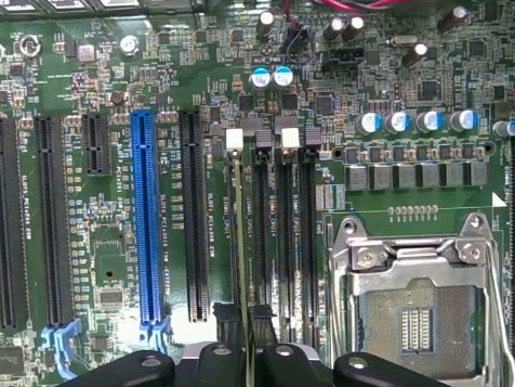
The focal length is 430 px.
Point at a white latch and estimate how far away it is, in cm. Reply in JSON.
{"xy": [234, 138], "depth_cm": 16.9}
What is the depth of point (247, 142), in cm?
18.3
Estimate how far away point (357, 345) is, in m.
0.186
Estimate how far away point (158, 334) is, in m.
0.180
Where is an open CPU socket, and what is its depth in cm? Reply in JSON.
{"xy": [418, 323], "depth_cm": 18.6}
